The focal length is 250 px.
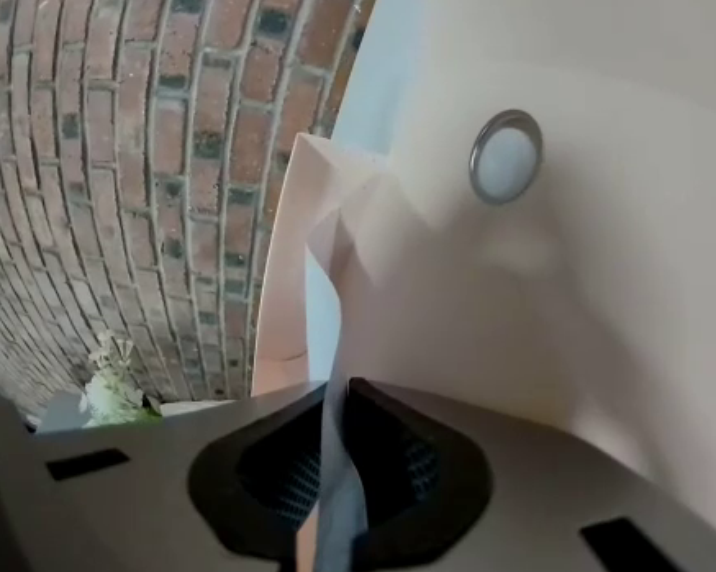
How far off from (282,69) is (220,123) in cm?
11.2

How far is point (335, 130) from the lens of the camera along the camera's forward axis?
0.294m

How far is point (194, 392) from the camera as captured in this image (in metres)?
0.708

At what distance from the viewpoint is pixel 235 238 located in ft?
1.283

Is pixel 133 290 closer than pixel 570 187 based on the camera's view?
No

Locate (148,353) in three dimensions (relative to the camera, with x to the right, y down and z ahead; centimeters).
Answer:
(-56.0, 19.4, 53.7)

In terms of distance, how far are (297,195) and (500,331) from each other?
12.0 centimetres

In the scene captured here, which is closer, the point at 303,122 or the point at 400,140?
the point at 400,140

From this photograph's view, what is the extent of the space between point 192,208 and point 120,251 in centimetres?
18.4

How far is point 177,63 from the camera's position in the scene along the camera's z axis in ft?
0.644

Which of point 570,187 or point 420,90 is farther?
point 420,90

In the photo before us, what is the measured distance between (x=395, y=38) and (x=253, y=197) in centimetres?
29.4

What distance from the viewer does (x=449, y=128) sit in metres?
0.089

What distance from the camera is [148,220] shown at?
325 millimetres

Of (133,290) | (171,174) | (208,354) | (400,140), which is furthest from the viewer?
(208,354)

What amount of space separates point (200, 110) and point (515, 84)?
366 mm

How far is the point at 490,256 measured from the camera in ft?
0.237

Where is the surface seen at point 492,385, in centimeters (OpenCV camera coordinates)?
(4.1, 3.1, 6.9)

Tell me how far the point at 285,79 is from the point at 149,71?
0.189 m

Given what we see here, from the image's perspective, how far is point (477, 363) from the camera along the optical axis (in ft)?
0.247

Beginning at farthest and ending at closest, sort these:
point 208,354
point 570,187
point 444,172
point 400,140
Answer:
point 208,354 → point 400,140 → point 444,172 → point 570,187

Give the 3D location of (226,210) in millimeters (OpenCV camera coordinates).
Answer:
(-210, -118, 355)

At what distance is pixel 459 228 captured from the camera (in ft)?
0.278
